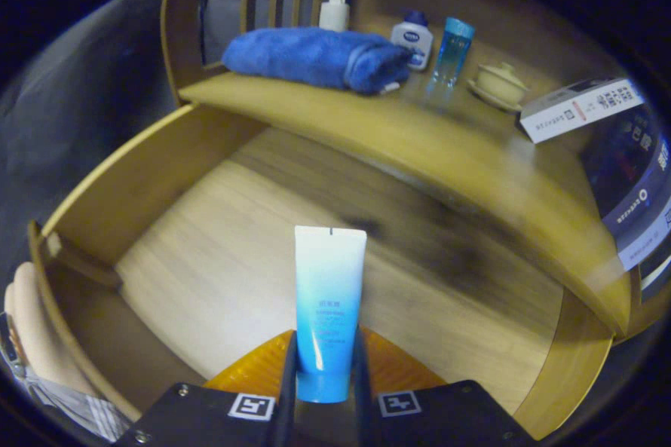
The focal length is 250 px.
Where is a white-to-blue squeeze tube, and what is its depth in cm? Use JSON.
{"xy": [327, 298], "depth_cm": 12.1}
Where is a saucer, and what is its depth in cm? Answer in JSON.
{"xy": [483, 93], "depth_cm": 20.4}
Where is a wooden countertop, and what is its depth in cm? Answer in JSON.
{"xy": [411, 139], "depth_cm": 13.1}
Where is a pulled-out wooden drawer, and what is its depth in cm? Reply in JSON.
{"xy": [141, 185], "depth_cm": 18.6}
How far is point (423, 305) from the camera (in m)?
0.20
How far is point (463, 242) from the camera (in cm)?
22.8
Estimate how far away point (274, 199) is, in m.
0.25
